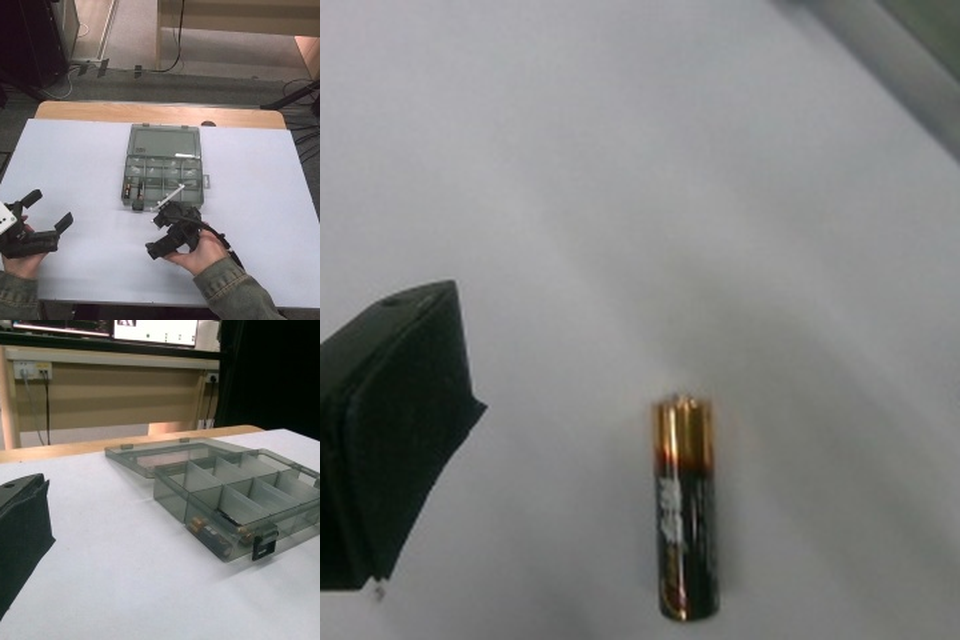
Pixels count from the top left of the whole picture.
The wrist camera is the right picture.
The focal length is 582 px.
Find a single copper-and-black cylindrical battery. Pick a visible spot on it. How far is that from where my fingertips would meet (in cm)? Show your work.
Where the fingertips would meet: at (719, 353), depth ≈ 11.2 cm
Single copper-and-black cylindrical battery: at (683, 508), depth ≈ 12.9 cm
Forward = object depth - fingertip depth = 12.9 - 11.2 = 1.7 cm
Right of the fingertips ≈ -0.7 cm
Down from the fingertips ≈ 3.5 cm
Distance = √(forward² + right² + down²) = √(1.7² + (-0.7)² + 3.5²) = 4.0 cm
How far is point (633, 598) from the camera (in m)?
0.142
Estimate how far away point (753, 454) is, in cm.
14.2
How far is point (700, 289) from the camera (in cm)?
14.4
